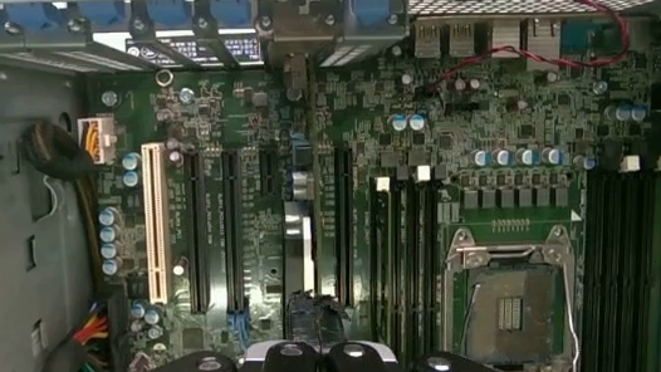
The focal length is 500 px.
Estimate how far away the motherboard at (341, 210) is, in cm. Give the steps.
Physical span ≈ 30.7 cm
Opposite edges: (100, 215), (652, 205)
Apparent span = √((652 - 100)² + (215 - 205)²) = 552 px
Distance = focal length × physical span / apparent span = 500 × 30.7 / 552 = 27.8 cm
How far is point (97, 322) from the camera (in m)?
0.25
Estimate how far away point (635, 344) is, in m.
0.29
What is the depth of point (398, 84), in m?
0.27
